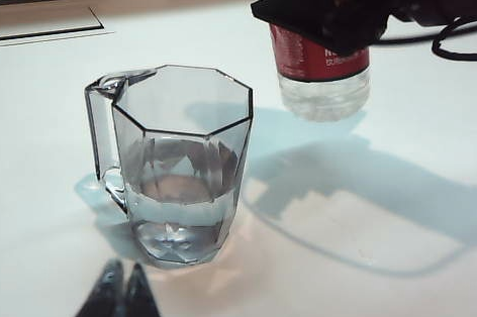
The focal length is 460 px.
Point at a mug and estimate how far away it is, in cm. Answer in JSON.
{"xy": [166, 177], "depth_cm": 24.5}
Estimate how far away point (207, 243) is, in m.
0.281
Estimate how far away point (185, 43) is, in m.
0.577
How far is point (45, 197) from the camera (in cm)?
33.5
